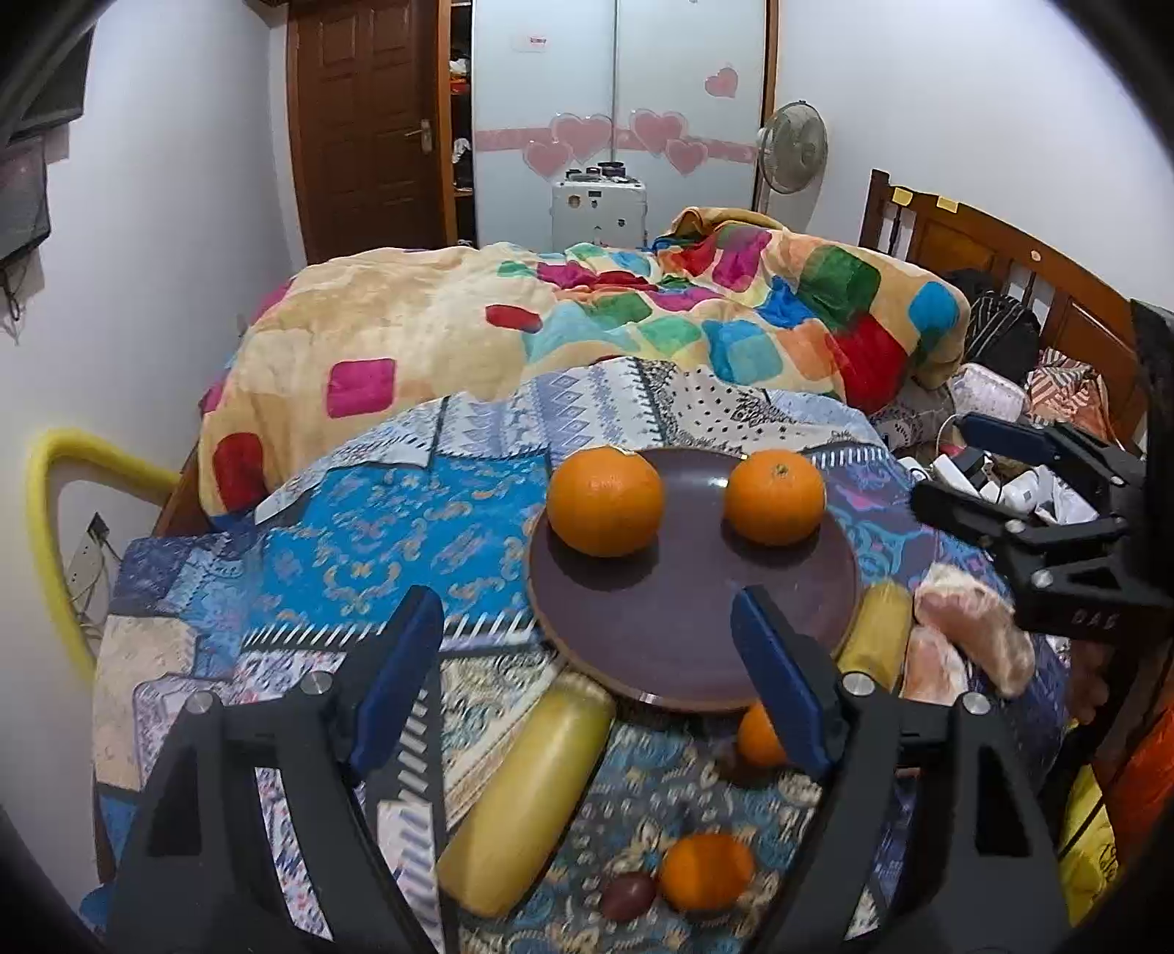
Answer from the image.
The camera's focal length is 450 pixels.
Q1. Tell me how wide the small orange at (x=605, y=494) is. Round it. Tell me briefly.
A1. The small orange at (x=605, y=494) measures 6 cm across.

